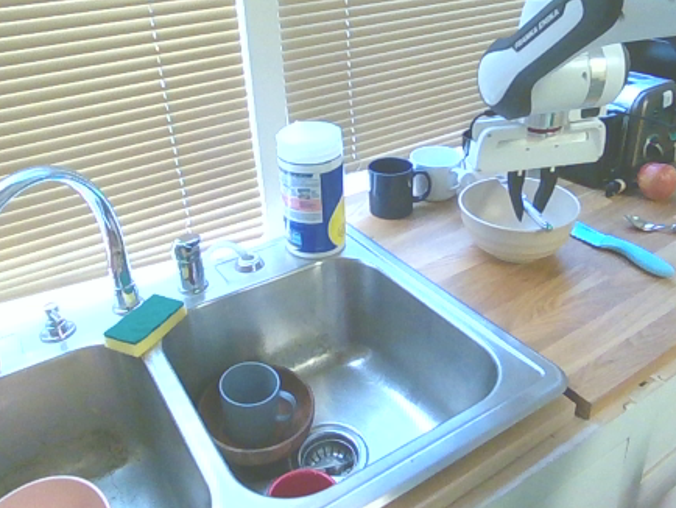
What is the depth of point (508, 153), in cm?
89.1
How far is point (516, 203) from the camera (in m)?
0.94
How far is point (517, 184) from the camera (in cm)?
92.7
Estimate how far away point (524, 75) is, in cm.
68.0
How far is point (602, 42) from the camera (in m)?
0.59
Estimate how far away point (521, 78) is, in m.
0.69
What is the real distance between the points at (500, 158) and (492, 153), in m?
0.01
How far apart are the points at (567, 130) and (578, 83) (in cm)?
17.6
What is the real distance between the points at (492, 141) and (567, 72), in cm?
18.3
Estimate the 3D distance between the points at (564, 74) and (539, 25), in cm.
9.8
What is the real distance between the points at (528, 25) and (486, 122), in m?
0.23
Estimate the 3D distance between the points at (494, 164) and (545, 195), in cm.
11.3
